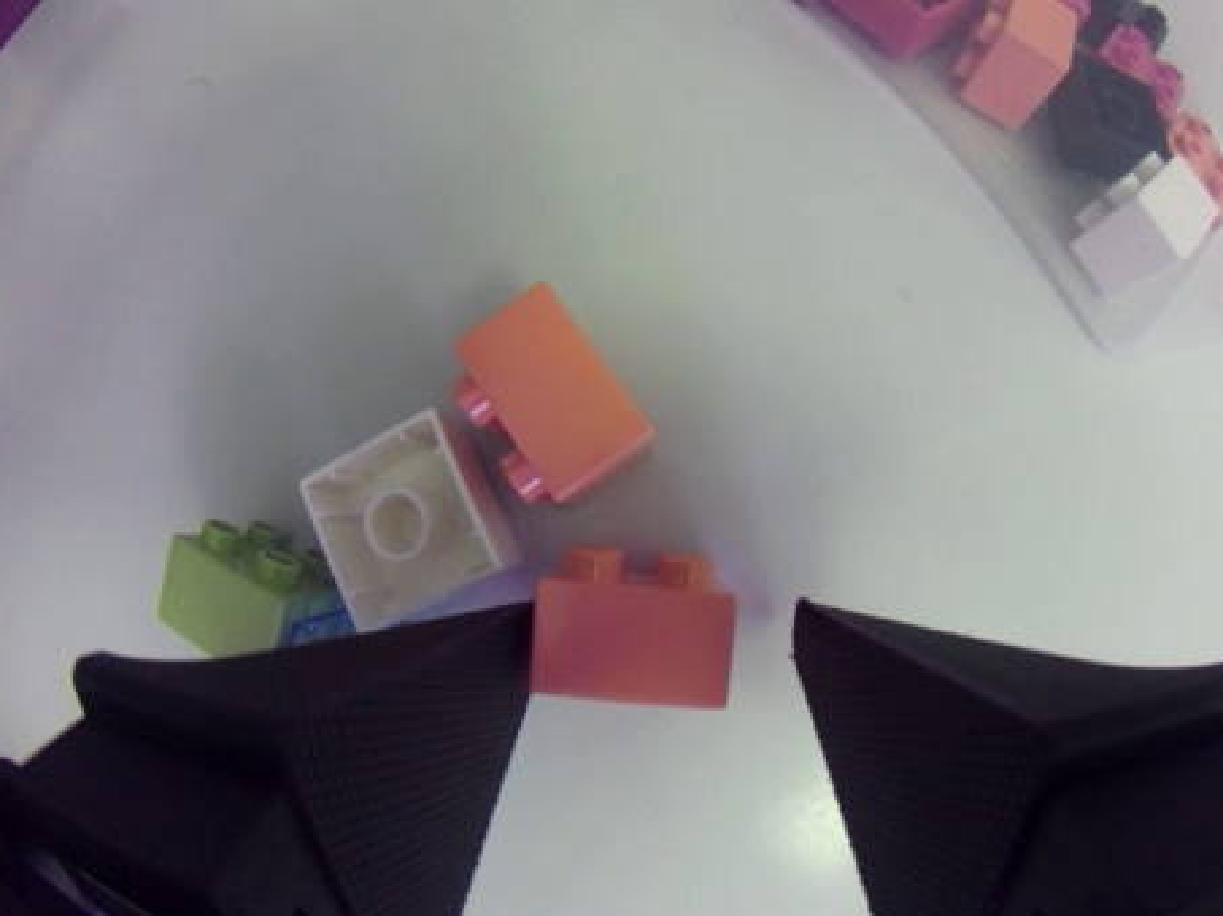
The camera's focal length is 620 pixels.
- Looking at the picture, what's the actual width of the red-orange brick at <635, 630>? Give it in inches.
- That'd be about 1.2 inches.
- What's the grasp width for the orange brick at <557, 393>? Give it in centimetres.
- Close to 2.0 centimetres.
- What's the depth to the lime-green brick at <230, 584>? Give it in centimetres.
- About 8.9 centimetres.
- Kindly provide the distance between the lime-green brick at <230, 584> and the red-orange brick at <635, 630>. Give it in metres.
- It comes to 0.076 metres.
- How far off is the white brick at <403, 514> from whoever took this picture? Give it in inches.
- Roughly 4.1 inches.
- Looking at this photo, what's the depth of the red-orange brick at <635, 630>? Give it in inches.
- 3.7 inches.
